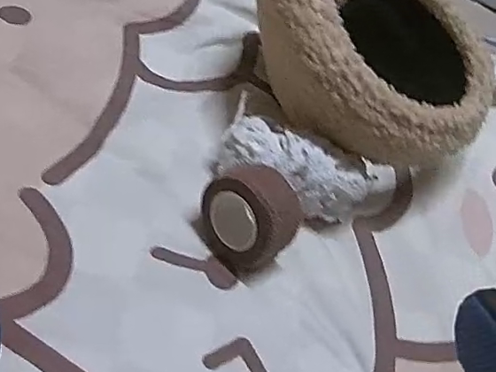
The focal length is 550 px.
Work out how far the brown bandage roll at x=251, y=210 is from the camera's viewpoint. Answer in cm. 24.3 centimetres
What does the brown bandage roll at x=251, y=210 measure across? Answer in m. 0.050 metres
